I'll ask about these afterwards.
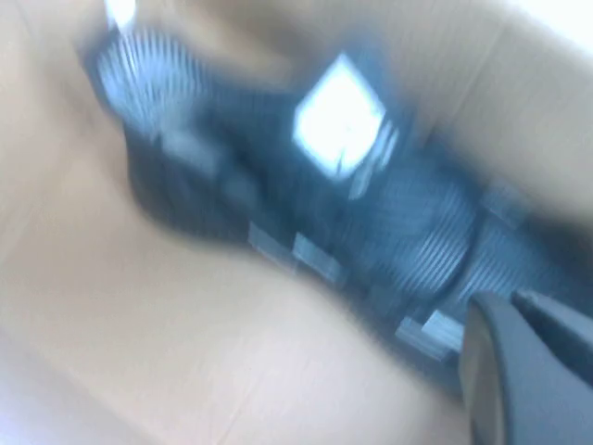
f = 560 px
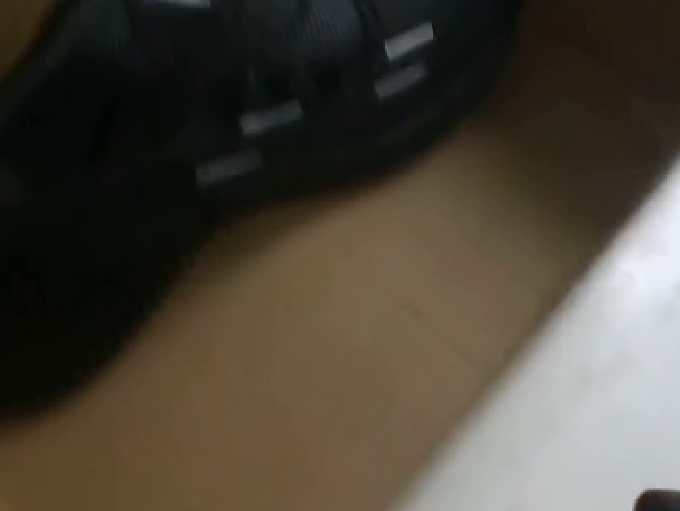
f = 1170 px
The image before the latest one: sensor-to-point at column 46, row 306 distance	31.4 cm.
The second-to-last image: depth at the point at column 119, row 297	31.2 cm.
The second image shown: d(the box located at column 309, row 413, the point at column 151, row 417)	5.3 cm.
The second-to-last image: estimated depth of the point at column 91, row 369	30.5 cm.
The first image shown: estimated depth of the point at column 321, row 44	33.0 cm.
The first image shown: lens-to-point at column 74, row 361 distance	30.6 cm.
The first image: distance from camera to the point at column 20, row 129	33.8 cm.
